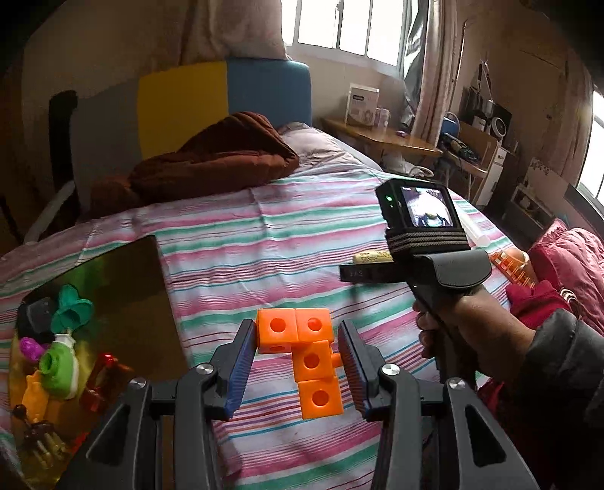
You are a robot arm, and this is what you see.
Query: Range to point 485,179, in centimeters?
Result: 146.5 cm
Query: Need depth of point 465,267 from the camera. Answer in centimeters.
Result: 15.6 cm
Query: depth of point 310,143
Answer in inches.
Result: 26.1 in
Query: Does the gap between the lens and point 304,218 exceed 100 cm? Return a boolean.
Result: false
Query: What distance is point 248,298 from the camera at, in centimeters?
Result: 27.3 cm
